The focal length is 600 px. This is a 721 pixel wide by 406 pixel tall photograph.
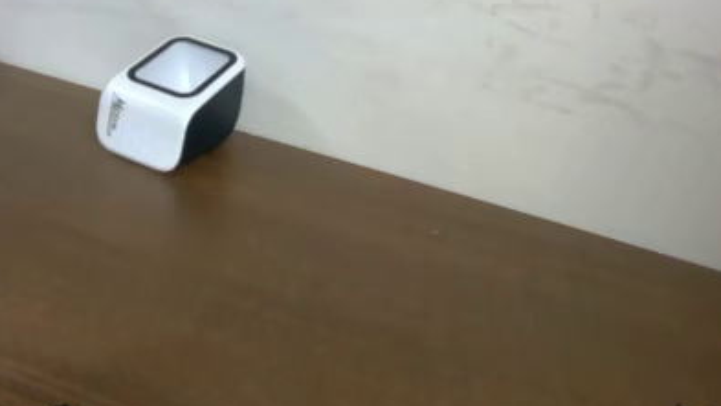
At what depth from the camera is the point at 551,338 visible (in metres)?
0.436

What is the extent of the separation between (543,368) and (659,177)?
0.282m

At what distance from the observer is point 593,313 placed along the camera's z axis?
481mm

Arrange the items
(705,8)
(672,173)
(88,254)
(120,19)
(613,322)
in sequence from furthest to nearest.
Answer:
(120,19), (672,173), (705,8), (613,322), (88,254)

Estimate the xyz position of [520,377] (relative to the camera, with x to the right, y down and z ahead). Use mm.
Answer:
(105, 115, 388)

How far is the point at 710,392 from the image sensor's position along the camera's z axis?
16.58 inches

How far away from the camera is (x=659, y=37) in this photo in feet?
1.745

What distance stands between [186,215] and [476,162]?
297 millimetres

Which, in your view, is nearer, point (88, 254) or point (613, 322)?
point (88, 254)

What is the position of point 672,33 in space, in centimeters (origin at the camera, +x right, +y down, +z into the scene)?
(27.5, -14.8, 52.8)

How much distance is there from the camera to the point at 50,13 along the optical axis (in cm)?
63.9

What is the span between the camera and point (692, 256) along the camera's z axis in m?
0.608

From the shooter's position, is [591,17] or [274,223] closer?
[274,223]

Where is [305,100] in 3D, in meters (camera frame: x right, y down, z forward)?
(-0.057, -0.106, 0.622)

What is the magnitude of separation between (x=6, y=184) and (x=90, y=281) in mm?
142

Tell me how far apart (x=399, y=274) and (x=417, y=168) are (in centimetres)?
19.0

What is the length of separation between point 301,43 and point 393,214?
195mm

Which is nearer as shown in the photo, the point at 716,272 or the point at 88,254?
the point at 88,254

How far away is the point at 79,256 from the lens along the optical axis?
0.398 m

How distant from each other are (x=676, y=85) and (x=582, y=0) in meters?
0.117

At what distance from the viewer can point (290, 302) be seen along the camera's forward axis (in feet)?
1.326

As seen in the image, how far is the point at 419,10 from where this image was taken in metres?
0.564

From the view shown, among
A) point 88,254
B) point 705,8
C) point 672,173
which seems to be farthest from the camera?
point 672,173
